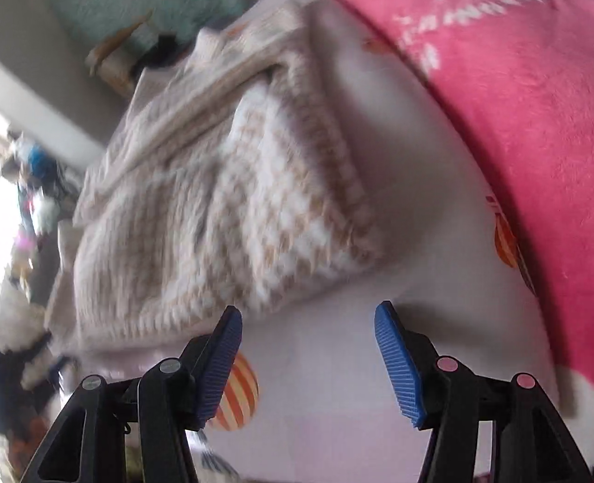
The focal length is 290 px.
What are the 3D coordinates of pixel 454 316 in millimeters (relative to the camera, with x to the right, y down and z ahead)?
(63, 30, 100)

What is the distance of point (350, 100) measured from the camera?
0.568ft

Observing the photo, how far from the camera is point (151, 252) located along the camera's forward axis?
200 millimetres

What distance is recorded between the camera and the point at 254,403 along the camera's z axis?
12.8cm

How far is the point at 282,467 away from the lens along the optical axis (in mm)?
106

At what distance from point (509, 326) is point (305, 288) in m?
0.093

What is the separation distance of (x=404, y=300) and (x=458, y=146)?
0.089 m

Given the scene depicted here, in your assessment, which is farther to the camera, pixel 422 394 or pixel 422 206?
pixel 422 206

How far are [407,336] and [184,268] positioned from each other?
0.447 ft

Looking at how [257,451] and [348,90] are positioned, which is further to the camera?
[348,90]

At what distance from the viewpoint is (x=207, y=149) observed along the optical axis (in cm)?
22.0

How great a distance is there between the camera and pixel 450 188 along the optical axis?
121 millimetres

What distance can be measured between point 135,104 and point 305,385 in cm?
54.0

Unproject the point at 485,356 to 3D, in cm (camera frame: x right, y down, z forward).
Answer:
(7.3, 4.5, 8.7)

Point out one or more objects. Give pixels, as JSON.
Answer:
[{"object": "pink fleece blanket", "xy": [565, 110]}]

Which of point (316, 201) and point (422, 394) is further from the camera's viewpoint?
point (316, 201)

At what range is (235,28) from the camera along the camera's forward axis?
483 mm

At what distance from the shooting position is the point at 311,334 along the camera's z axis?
0.420 ft
